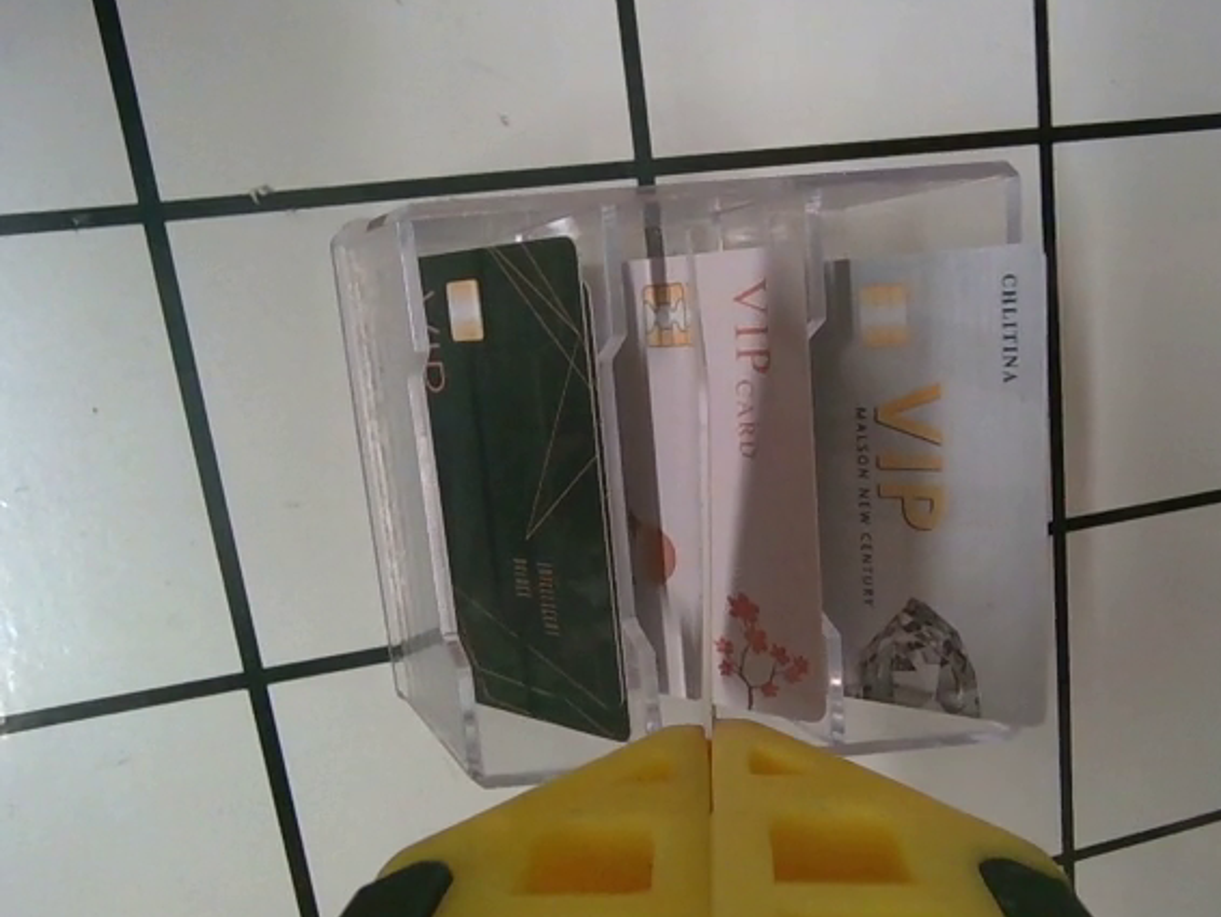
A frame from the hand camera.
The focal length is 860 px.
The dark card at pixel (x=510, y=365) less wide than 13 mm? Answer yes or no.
no
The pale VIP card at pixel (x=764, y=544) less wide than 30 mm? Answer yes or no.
yes
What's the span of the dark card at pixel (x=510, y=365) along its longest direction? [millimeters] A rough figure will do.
88
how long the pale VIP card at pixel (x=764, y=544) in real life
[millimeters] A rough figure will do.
83
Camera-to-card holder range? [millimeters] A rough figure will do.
159
